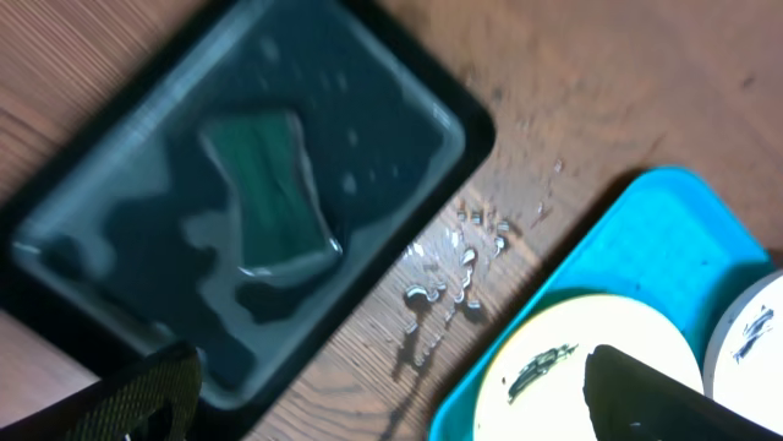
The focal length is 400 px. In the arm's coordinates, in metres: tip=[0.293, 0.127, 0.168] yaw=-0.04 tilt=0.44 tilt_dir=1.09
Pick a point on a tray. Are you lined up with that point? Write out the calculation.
Tray: pixel (124, 281)
Where the gripper would land: (339, 254)
Offset right in the image ≈ -0.134 m
Offset up in the image ≈ -0.014 m
Image right, in the arm's axes = (cos(yaw), sin(yaw)) = (cos(-0.04), sin(-0.04)) = (0.999, -0.040)
Image up, in the arm's axes = (-sin(yaw), cos(yaw)) = (0.040, 0.999)
Move = offset right × image right + offset up × image up = -0.134 × (0.999, -0.040) + (-0.014) × (0.040, 0.999) = (-0.134, -0.009) m
New position = tip + move = (0.293, 0.127) + (-0.134, -0.009) = (0.159, 0.118) m
Length of the move = √((-0.134)² + (-0.009)²) = 0.134 m
Lined up (within 0.02 m)? 0.134 ≥ 0.02, so no
